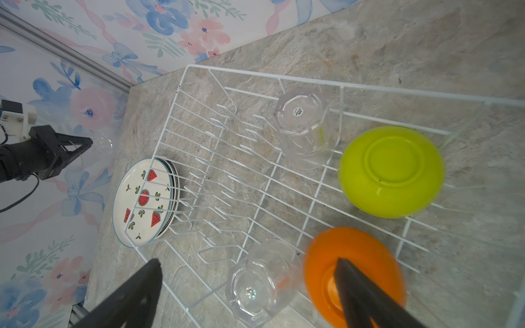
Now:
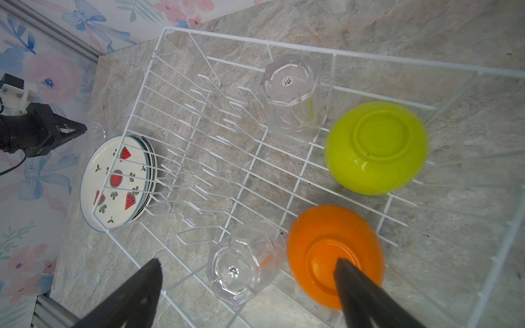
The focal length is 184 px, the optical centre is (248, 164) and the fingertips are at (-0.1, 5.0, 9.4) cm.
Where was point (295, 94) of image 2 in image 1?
[306, 124]
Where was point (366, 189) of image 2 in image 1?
[382, 213]
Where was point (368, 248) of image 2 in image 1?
[386, 273]
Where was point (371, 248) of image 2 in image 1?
[390, 274]
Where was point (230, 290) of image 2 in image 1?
[248, 310]
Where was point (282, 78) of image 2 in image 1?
[293, 108]
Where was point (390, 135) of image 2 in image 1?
[401, 161]
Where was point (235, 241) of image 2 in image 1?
[252, 263]
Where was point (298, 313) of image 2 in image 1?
out of view
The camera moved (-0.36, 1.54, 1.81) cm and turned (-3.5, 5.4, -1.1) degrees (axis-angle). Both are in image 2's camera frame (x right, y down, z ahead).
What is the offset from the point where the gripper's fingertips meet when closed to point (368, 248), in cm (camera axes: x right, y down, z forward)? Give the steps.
Same point in image 1: (386, 273)
Lens distortion: small
Corrected for the turn = (386, 273) rotated by (3.5, -5.4, 1.1) degrees = (355, 255)
Disparity in x = 355 - 368 = -13 px
Pixels from centre = 355 - 248 = 107 px
Depth = (focal length * move right - pixels from centre * move ahead) / disparity = (184 * (-0.36) - 107 * 1.81) / (-13) = (-66.24 - 193.67) / (-13) = -259.91 / (-13) = 20.0 cm
Right of the camera: about 13.1 cm
Down from the camera: about 8.6 cm
Offset = (right, down, depth) - fingertips = (13.1, 8.6, 20.0) - (-0.1, 5.0, 9.4) = (13.2, 3.6, 10.6) cm
Is that point where the fingertips would close? no
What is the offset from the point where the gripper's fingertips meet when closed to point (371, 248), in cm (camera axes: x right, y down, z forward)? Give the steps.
Same point in image 1: (390, 274)
Lens distortion: small
Corrected for the turn = (390, 274) rotated by (3.5, -5.4, 1.1) degrees = (358, 255)
Disparity in x = 358 - 371 = -13 px
Pixels from centre = 358 - 248 = 110 px
Depth = (focal length * move right - pixels from centre * move ahead) / disparity = (184 * (-0.36) - 110 * 1.81) / (-13) = (-66.24 - 199.1) / (-13) = -265.34 / (-13) = 20.4 cm
Right of the camera: about 13.7 cm
Down from the camera: about 8.8 cm
Offset = (right, down, depth) - fingertips = (13.7, 8.8, 20.4) - (-0.1, 5.0, 9.4) = (13.8, 3.8, 11.0) cm
Is that point where the fingertips would close? no
